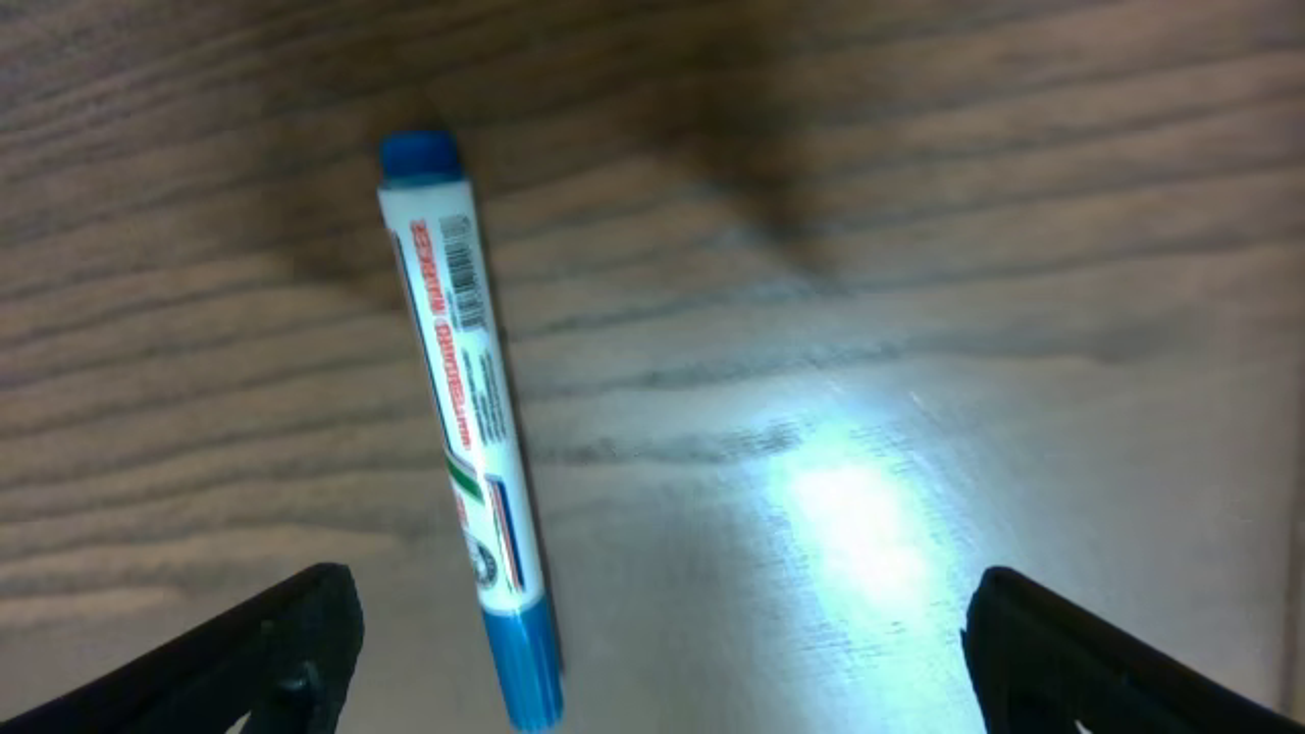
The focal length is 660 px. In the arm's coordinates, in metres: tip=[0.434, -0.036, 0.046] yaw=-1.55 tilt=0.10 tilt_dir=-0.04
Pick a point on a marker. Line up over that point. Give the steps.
Marker: at (429, 206)
Going straight down, the gripper lands at: (651, 436)
Offset right in the image ~ -0.038 m
Offset up in the image ~ 0.052 m
Image right, in the arm's axes = (cos(yaw), sin(yaw)) = (cos(-1.55), sin(-1.55)) = (0.021, -1.000)
Image up, in the arm's axes = (-sin(yaw), cos(yaw)) = (1.000, 0.021)
Move = offset right * image right + offset up * image up = -0.038 * (0.021, -1.000) + 0.052 * (1.000, 0.021) = (0.051, 0.039) m
Goal = tip + move = (0.434, -0.036) + (0.051, 0.039) = (0.485, 0.003) m
Distance to move = sqrt(0.051**2 + 0.039**2) = 0.064 m
Already lined up (within 0.02 m)? 0.064 >= 0.02, so no
